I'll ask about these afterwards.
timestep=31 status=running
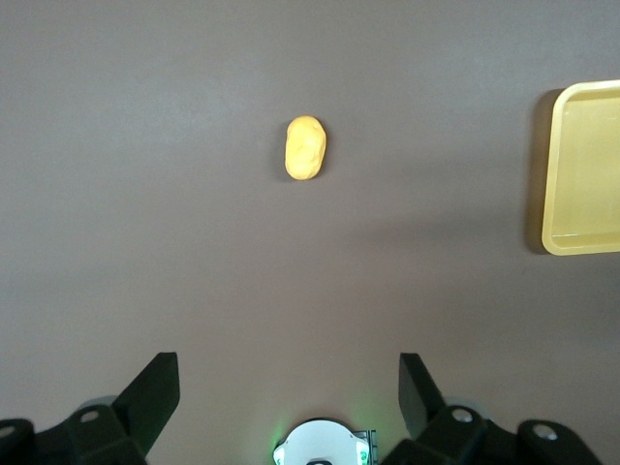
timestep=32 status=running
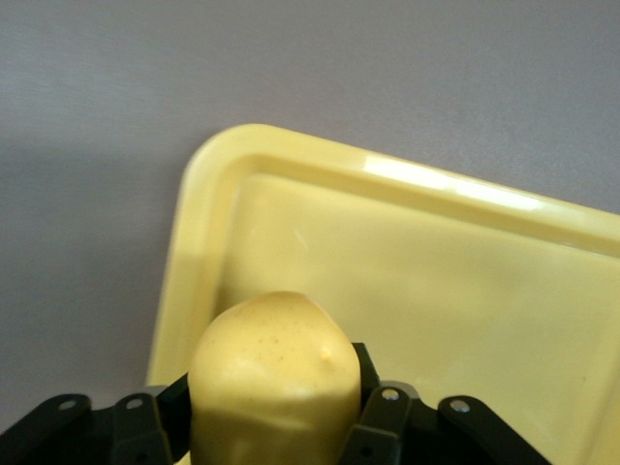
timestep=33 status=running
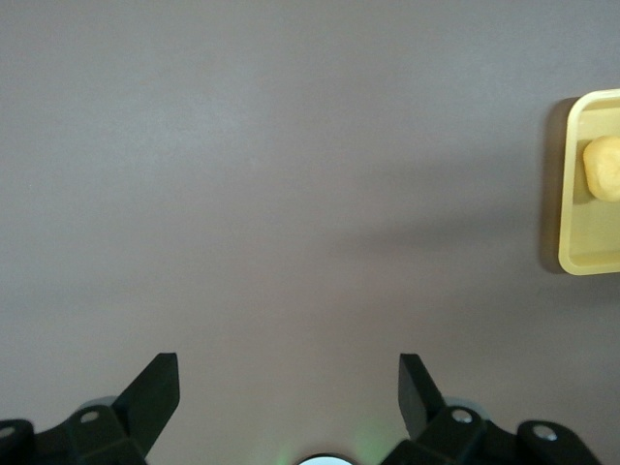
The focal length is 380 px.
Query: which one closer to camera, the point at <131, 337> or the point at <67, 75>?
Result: point at <67, 75>
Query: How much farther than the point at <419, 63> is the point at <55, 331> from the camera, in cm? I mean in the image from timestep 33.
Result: 8.3
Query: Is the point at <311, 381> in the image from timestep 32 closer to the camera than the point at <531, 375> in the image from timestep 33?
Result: yep
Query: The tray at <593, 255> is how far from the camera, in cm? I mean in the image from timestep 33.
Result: 56.9
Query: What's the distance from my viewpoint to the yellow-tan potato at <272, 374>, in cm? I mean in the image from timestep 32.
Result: 12.1
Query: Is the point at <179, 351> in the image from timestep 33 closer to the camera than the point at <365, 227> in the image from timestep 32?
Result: nope
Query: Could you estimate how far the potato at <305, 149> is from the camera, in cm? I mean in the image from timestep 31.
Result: 52.1
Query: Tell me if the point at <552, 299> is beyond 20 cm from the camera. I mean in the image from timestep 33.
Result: yep
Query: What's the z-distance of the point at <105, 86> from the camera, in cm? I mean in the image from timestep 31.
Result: 55.4
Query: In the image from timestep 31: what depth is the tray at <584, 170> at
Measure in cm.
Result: 58.4
